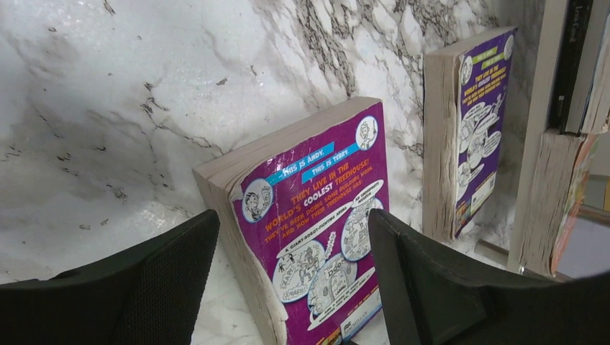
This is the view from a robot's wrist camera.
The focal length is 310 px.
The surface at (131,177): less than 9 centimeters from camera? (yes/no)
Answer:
No.
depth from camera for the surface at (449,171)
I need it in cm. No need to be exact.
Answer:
30 centimeters.
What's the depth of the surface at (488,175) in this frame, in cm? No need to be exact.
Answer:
37 centimeters.
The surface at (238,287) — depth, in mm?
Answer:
210 millimeters.
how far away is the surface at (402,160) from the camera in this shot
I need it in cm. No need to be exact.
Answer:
29 centimeters.
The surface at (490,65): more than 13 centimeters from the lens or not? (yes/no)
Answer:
Yes.
